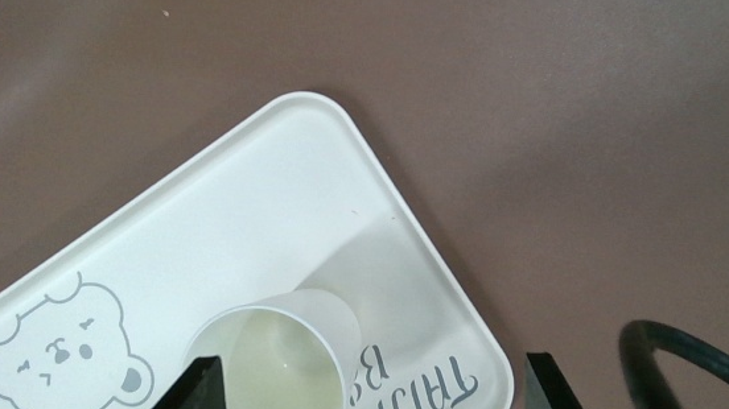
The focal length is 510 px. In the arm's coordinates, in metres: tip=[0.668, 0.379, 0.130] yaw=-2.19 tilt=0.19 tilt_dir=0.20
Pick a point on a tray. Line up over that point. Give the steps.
Tray: pixel (288, 203)
Going straight down, the gripper lands at: (417, 283)
Offset right in the image ≈ -0.075 m
Offset up in the image ≈ 0.046 m
Image right, in the arm's axes = (cos(yaw), sin(yaw)) = (cos(-2.19), sin(-2.19)) = (-0.580, -0.814)
Image up, in the arm's axes = (-sin(yaw), cos(yaw)) = (0.814, -0.580)
Move = offset right * image right + offset up * image up = -0.075 * (-0.580, -0.814) + 0.046 * (0.814, -0.580) = (0.081, 0.034) m
Goal = tip + move = (0.668, 0.379) + (0.081, 0.034) = (0.749, 0.413) m
Distance to move = sqrt(0.081^2 + 0.034^2) = 0.088 m
Lined up before the move (within 0.02 m)? 0.088 >= 0.02, so no
